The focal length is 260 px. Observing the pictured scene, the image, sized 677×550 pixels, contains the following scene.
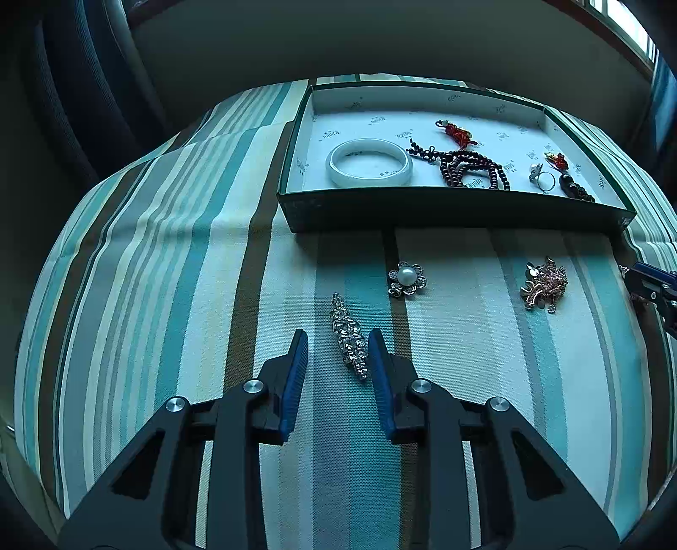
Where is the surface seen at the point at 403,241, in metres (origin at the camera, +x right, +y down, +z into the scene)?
(0.040, -0.020, 0.157)

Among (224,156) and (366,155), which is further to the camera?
(224,156)

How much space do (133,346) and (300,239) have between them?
0.459ft

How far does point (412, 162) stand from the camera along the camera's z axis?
19.8 centimetres

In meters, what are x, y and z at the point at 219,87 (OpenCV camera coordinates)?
(-0.348, -0.543, 0.554)

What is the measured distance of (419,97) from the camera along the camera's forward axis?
0.25m

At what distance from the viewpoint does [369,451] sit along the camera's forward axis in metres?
0.10

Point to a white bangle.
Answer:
[369, 163]

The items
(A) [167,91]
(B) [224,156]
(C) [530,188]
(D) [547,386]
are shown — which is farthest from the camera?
(A) [167,91]

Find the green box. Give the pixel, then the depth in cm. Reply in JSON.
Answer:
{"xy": [444, 213], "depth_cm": 14.7}

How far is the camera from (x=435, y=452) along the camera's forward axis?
5.0 cm

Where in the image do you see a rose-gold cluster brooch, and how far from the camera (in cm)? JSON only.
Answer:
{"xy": [544, 284], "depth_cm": 12.7}

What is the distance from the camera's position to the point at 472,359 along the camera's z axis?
0.12 meters

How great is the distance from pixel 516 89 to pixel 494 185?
765 mm

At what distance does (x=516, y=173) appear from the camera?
188 millimetres

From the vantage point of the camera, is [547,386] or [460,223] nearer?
[547,386]

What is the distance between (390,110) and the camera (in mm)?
258

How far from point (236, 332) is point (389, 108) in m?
0.29

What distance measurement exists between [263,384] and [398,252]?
4.29 inches

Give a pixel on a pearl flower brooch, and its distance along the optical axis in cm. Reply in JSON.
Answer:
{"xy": [407, 280], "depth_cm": 13.7}

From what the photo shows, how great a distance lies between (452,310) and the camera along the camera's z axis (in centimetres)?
13.1

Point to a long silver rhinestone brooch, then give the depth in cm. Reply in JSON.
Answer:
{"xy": [350, 335], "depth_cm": 12.3}
